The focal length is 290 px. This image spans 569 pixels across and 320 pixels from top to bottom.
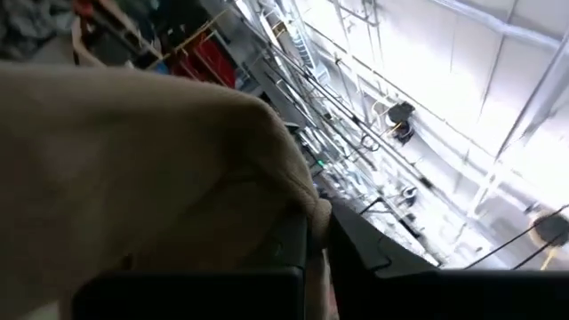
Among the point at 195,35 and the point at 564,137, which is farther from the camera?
the point at 195,35

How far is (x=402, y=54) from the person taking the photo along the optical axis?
3395 mm

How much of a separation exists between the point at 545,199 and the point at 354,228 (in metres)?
3.85

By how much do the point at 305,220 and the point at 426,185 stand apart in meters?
3.61

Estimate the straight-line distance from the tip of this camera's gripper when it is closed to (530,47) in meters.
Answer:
2.76

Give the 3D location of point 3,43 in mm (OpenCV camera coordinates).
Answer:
(-1746, -736, 1758)

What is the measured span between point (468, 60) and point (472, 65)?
0.189 ft

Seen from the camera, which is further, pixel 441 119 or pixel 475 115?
pixel 441 119

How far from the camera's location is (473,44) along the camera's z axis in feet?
8.07

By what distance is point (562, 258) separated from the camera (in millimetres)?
2875

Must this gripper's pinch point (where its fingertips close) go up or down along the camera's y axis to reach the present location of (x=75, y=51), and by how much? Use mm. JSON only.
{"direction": "up", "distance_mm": 779}

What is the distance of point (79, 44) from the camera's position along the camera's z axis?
1981mm

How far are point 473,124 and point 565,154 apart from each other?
3.086 feet

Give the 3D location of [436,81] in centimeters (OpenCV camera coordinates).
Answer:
(171.7, -91.6, 322.0)

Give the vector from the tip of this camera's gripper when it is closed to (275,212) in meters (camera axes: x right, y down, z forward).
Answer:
(-0.015, 0.001, 0.004)

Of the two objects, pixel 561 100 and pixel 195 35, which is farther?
pixel 195 35

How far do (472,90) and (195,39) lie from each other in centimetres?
439.5

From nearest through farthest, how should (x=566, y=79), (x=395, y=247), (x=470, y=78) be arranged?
(x=395, y=247) → (x=566, y=79) → (x=470, y=78)

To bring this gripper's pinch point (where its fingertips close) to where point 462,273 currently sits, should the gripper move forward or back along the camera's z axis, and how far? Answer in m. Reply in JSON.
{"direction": "back", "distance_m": 0.074}

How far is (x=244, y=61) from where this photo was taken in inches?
217.82

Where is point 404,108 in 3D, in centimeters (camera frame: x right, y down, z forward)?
(167.1, -75.7, 398.8)

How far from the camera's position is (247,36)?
5.58m

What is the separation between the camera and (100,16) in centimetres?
210.9

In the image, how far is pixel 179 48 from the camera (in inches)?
194.34

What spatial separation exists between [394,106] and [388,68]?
1.823 feet

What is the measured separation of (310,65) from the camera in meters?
5.14

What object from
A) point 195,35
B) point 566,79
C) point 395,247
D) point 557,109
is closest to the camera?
point 395,247
